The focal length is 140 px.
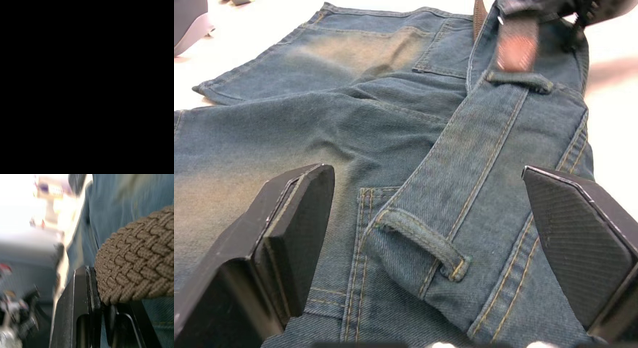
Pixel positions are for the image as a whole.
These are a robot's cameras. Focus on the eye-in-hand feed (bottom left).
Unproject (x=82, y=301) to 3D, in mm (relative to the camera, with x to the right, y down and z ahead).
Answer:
(-2, 17, 59)

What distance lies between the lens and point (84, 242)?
0.349 m

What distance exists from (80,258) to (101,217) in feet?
0.447

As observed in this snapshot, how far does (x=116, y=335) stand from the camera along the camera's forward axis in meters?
0.062

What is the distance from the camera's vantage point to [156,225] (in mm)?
56

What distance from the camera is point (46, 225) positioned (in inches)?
34.56

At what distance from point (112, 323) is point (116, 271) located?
23 mm

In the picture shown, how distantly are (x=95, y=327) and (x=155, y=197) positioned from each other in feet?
0.471

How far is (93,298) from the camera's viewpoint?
0.063 meters

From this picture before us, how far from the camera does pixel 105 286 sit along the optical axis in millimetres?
62

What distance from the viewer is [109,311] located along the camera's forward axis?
61mm

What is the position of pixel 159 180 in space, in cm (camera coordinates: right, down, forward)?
(7.3, -8.1, 14.1)

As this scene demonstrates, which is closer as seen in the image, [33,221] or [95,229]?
[95,229]

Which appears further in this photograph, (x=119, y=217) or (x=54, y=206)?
(x=54, y=206)

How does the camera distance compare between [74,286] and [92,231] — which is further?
[92,231]

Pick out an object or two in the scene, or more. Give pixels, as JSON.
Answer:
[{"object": "braided belt", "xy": [160, 271]}]

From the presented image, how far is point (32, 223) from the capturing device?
2.883ft

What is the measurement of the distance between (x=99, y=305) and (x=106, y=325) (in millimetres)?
12
